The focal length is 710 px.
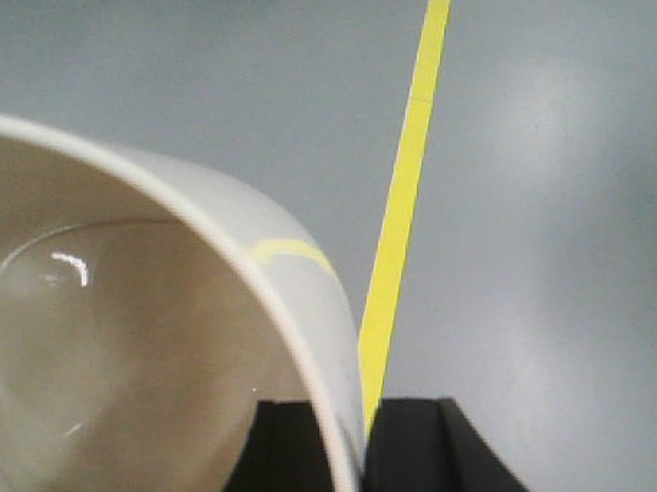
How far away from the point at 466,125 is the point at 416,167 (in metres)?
0.180

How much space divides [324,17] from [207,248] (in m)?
1.669

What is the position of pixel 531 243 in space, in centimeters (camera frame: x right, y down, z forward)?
(38.6, -0.4, 134.4)

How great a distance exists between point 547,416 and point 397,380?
24.4 cm

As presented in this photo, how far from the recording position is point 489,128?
1541 millimetres

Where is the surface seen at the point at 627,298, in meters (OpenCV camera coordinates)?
(0.541, 0.095, 1.273)

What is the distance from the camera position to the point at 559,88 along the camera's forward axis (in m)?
1.640

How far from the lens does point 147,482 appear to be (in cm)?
20.6

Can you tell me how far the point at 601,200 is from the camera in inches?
55.99

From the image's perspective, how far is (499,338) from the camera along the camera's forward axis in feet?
3.965

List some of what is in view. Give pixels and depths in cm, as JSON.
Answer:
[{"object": "white bin", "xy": [111, 367], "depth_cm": 20.9}, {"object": "grey floor", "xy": [587, 297], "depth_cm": 127.2}]

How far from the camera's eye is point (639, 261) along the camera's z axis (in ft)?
4.359

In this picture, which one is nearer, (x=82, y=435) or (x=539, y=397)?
(x=82, y=435)

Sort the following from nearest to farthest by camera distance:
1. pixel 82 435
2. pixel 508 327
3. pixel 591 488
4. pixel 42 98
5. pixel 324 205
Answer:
pixel 82 435
pixel 591 488
pixel 508 327
pixel 324 205
pixel 42 98

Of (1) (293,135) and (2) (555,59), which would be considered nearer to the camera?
(1) (293,135)

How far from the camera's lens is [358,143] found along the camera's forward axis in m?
1.495

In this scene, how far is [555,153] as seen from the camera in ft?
4.929

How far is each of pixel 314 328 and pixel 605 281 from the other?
1.282 meters
